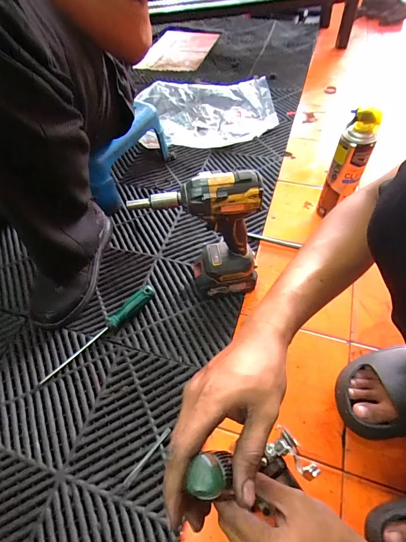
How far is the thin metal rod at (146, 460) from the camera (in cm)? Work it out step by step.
Edge pixels: (170, 428), (123, 487)
Real size ≈ 11.2 cm
Size in pixels = sqrt((170 - 123)^2 + (487 - 428)^2) = 75 px
Focal length ≈ 300 px
Distance from the camera = focal length * real size / size in pixels = 300 * 11.2 / 75 = 44.8 cm
